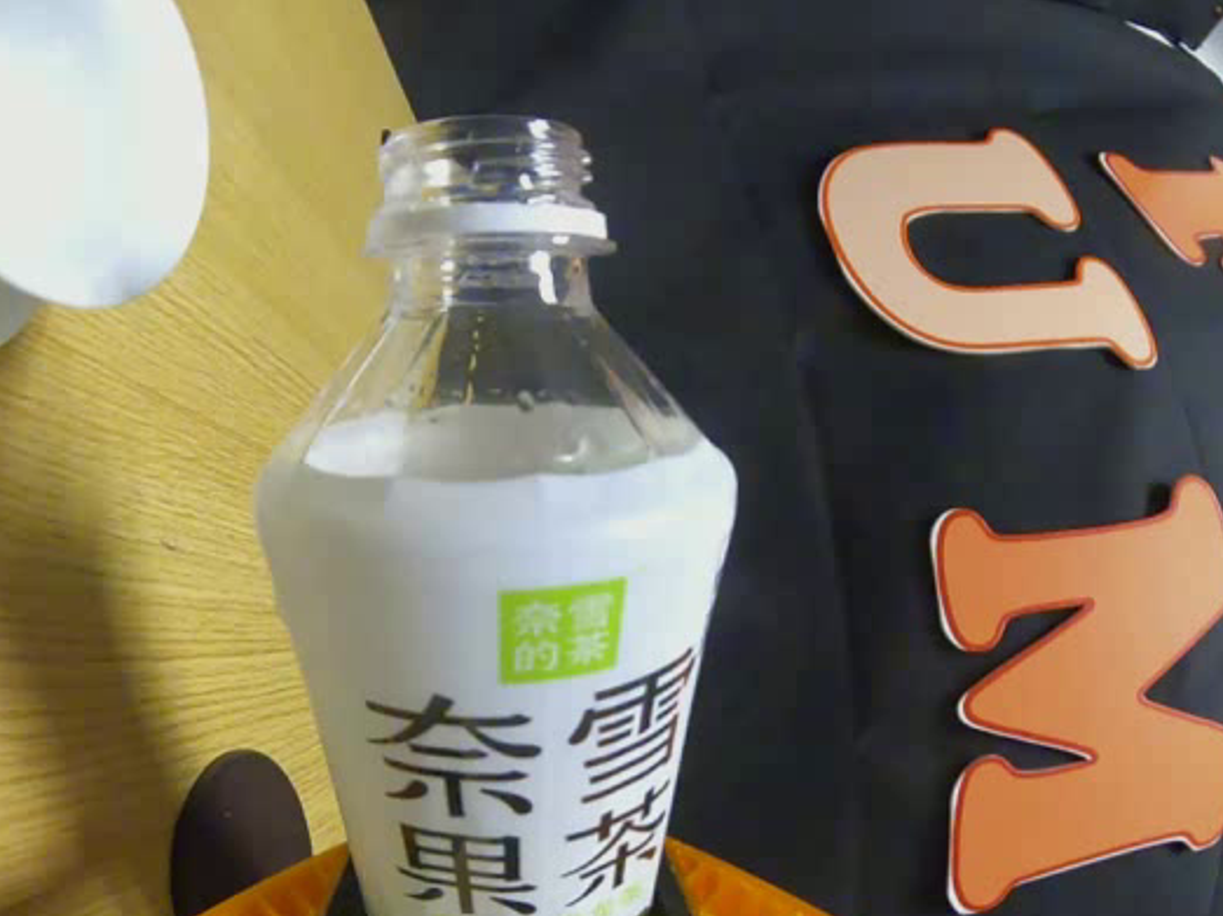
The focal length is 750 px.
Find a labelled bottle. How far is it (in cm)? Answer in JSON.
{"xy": [490, 486], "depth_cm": 7.4}
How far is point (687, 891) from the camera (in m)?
0.12
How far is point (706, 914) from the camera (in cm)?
10.7
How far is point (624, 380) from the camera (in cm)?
8.6
